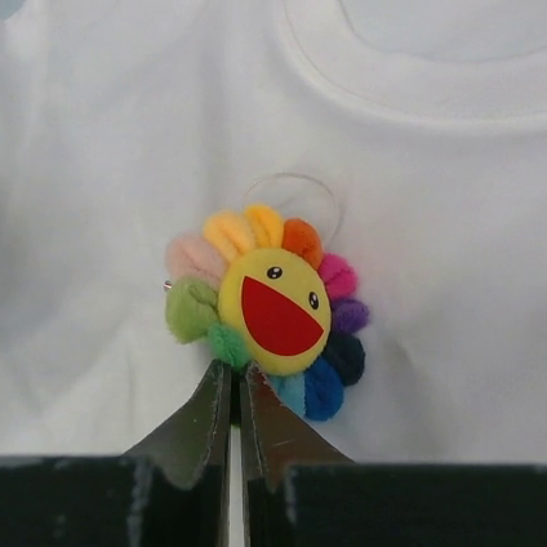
To move the garment at <488, 181> farther from the middle of the picture, which way would it have to go, left or right? Answer: right
If you ran np.flipud on the photo, which side would the garment at <488, 181> appear on, left or right? Answer: right
